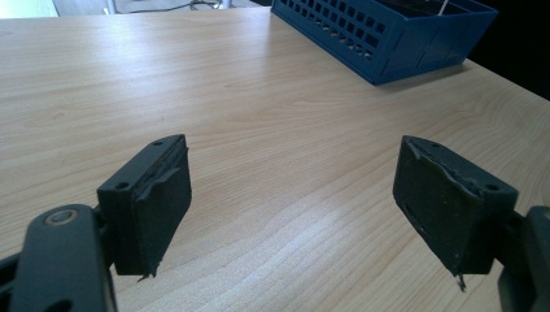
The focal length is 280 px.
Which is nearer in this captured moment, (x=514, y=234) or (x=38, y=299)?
(x=38, y=299)

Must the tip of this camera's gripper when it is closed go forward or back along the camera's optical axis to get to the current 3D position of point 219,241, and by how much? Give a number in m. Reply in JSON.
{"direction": "forward", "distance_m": 0.073}

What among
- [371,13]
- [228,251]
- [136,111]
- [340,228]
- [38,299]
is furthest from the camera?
[371,13]

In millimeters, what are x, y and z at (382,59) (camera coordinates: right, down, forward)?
(136, -121, 352)

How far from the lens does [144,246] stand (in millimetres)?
71

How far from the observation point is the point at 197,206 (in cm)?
20.1

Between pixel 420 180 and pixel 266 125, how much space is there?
198 millimetres

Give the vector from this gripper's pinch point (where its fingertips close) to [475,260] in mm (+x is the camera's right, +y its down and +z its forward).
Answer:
(43, 21, -38)

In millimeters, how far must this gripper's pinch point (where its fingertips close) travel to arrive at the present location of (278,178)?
120

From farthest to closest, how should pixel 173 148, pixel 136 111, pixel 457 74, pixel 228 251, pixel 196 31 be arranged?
pixel 457 74
pixel 196 31
pixel 136 111
pixel 228 251
pixel 173 148

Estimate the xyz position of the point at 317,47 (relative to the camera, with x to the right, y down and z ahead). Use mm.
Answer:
(66, -164, 427)

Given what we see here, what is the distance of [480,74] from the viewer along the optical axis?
472 mm

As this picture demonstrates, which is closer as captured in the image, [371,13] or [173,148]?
[173,148]

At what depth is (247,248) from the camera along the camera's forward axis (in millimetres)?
185

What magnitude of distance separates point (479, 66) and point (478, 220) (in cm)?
55.6

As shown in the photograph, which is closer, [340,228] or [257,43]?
[340,228]

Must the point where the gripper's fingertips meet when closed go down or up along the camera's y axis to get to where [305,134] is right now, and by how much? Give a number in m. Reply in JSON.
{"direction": "up", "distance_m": 0.027}

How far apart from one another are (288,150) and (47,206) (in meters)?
0.182

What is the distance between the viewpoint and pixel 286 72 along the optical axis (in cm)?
35.5

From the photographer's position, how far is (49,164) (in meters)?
0.201

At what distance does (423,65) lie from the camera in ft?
1.351

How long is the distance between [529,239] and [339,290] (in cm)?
13.4

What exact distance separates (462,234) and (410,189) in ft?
0.078

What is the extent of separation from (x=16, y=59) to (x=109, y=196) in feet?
1.043

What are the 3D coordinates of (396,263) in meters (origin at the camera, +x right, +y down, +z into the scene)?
(0.086, 0.076, 0.196)

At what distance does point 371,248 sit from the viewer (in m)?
0.201

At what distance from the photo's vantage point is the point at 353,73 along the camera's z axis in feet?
1.269
